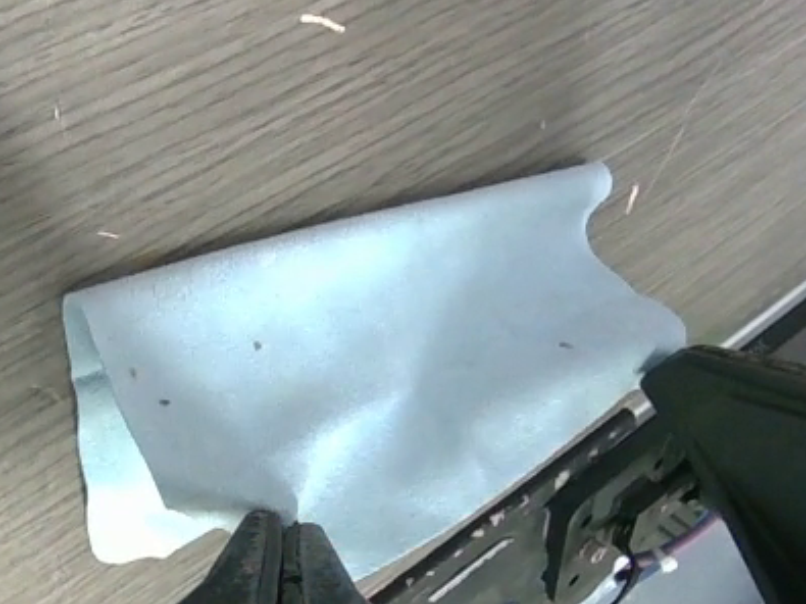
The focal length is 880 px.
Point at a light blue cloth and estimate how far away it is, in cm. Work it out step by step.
Pixel: (347, 370)
Opposite edges: (334, 224), (415, 547)
Size in pixels = sqrt((415 - 334)^2 + (547 - 224)^2) = 333 px
Physical size ≈ 6.2 cm
Distance = focal length * physical size / size in pixels = 880 * 6.2 / 333 = 16.4 cm
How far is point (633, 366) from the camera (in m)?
0.185
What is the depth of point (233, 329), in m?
0.148
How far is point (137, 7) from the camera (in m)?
0.122
